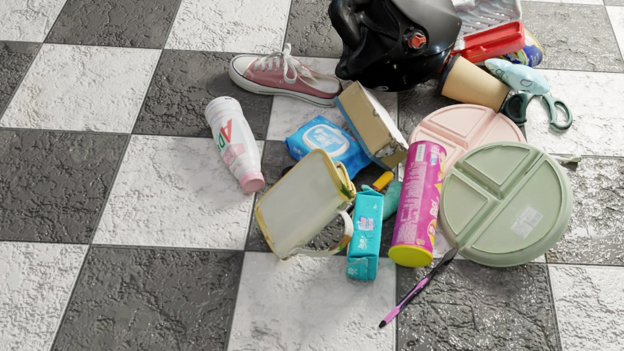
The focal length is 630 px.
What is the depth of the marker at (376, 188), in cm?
111.2
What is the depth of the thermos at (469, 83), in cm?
125.6
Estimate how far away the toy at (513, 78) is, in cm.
124.6
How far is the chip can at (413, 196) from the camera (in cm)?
105.2
